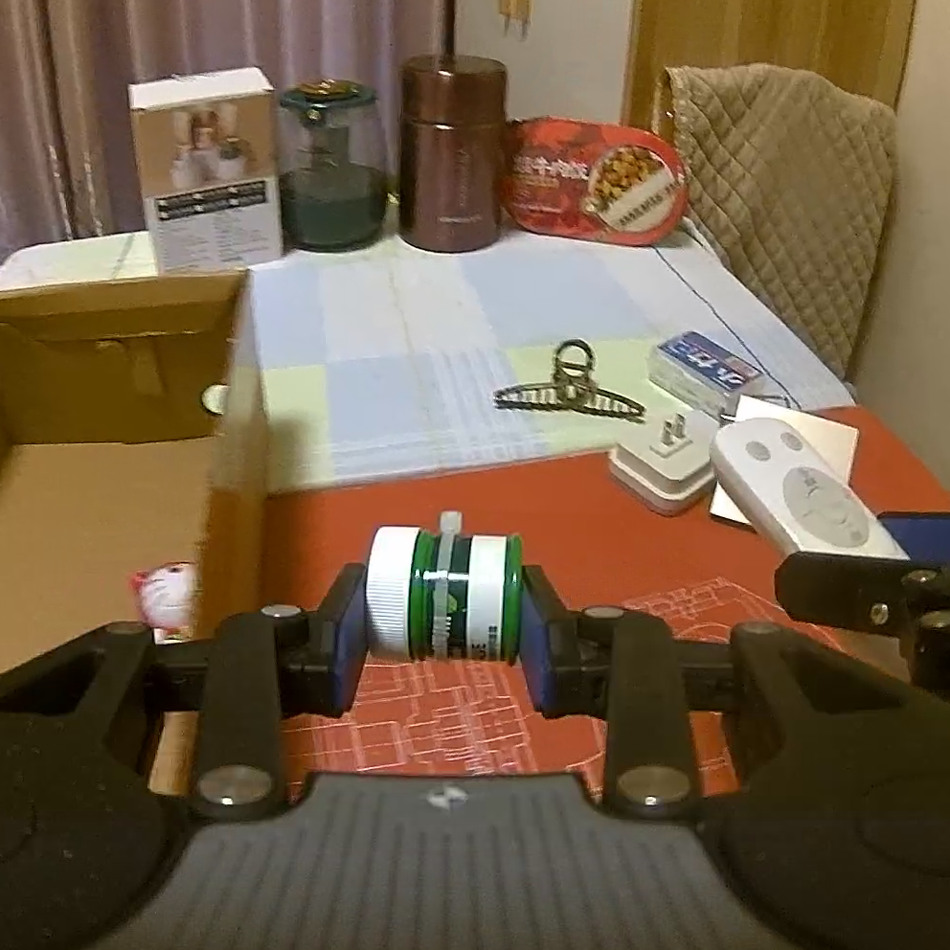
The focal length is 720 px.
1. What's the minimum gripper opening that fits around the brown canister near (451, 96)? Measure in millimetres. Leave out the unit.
105
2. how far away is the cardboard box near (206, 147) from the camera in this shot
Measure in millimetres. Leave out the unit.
611
